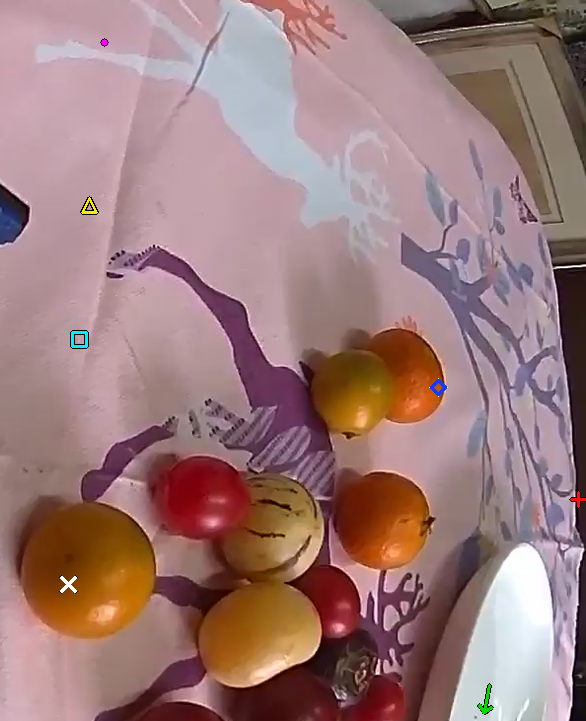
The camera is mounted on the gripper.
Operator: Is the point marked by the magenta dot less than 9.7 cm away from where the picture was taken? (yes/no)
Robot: no
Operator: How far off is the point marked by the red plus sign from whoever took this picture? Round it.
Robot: The point marked by the red plus sign sits about 115 cm away.
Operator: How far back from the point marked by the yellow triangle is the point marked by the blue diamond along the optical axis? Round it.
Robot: Something like 10 cm.
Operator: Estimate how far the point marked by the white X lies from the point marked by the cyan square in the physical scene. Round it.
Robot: roughly 8 cm
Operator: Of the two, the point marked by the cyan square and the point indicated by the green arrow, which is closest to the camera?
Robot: The point marked by the cyan square is the nearer one.
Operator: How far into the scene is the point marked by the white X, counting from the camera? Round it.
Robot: Maybe 13 cm.
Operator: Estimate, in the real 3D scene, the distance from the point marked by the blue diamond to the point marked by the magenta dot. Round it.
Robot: Approximately 22 cm.
